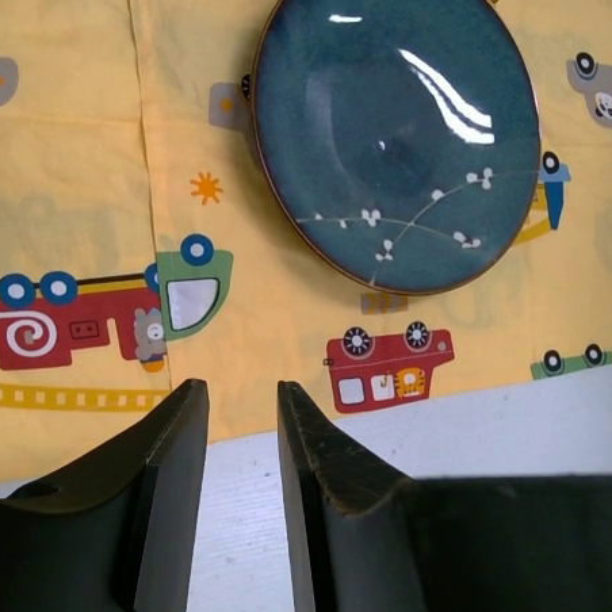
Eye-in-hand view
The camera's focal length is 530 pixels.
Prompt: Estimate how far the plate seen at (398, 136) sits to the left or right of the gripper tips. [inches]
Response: Right: 3.9in

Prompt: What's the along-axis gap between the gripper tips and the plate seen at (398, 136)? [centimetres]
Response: 23.9cm

